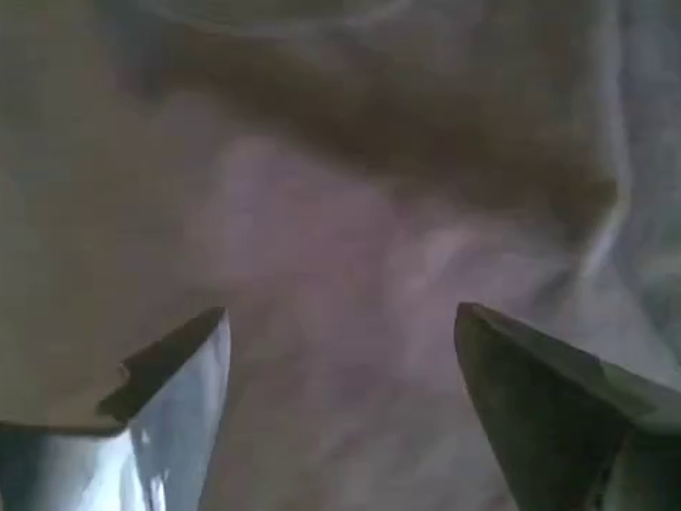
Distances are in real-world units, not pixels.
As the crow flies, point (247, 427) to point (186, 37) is 124 millimetres.
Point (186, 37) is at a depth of 135 millimetres.
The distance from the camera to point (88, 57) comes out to 134 millimetres.
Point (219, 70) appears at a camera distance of 136 millimetres.
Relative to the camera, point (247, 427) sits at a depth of 146 millimetres.
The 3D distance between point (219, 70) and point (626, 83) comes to 122 millimetres.
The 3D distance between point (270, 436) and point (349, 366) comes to 35 millimetres.
